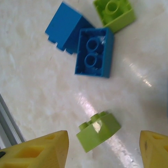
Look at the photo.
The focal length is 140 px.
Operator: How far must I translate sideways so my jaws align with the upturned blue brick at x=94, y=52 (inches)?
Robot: Left: 0.4 inches
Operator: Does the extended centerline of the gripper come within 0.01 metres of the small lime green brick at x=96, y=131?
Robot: No
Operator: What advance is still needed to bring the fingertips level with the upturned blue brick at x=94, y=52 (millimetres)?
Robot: About 76 millimetres
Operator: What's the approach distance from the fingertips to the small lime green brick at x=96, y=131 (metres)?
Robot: About 0.025 metres
